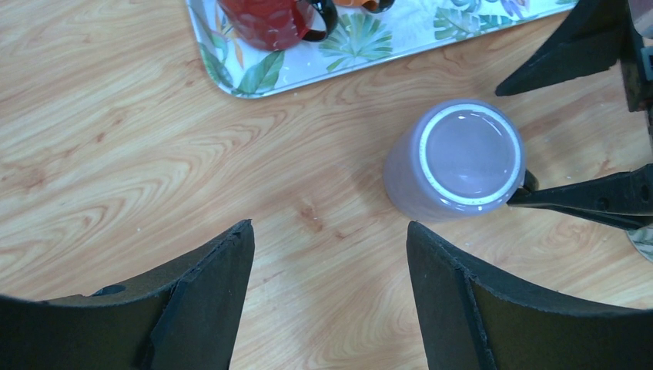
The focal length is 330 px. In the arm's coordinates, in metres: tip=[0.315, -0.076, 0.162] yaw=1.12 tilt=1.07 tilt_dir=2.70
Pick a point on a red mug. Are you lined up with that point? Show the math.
Red mug: at (270, 22)
Where the gripper would land if lowered vertically: (331, 237)
Error right in the image ~ -0.051 m
Error up in the image ~ 0.169 m
Image right, in the arm's axes = (cos(yaw), sin(yaw)) = (cos(1.12), sin(1.12)) = (0.436, 0.900)
Image up, in the arm's axes = (-sin(yaw), cos(yaw)) = (-0.900, 0.436)
Move = error right * image right + error up * image up = -0.051 * (0.436, 0.900) + 0.169 * (-0.900, 0.436) = (-0.174, 0.028) m
Goal = tip + move = (0.315, -0.076) + (-0.174, 0.028) = (0.141, -0.048) m
Length of the move = sqrt((-0.174)**2 + 0.028**2) = 0.176 m
Lined up (within 0.02 m)? 0.176 >= 0.02, so no
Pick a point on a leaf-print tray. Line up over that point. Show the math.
Leaf-print tray: at (423, 25)
Where the gripper would land if lowered vertically: (331, 237)
Error right in the image ~ 0.088 m
Error up in the image ~ 0.206 m
Image right, in the arm's axes = (cos(yaw), sin(yaw)) = (cos(1.12), sin(1.12)) = (0.436, 0.900)
Image up, in the arm's axes = (-sin(yaw), cos(yaw)) = (-0.900, 0.436)
Move = error right * image right + error up * image up = 0.088 * (0.436, 0.900) + 0.206 * (-0.900, 0.436) = (-0.147, 0.169) m
Goal = tip + move = (0.315, -0.076) + (-0.147, 0.169) = (0.168, 0.093) m
Length of the move = sqrt((-0.147)**2 + 0.169**2) = 0.224 m
Lined up to begin with (within 0.02 m)? 0.224 >= 0.02, so no
